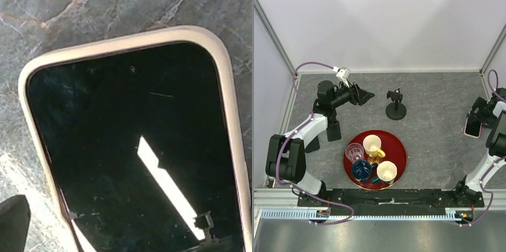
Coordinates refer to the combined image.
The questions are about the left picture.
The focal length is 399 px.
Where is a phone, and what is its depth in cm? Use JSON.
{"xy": [142, 200], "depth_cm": 15.0}
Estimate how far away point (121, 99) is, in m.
0.134
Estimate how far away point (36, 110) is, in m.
0.144
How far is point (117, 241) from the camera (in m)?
0.162
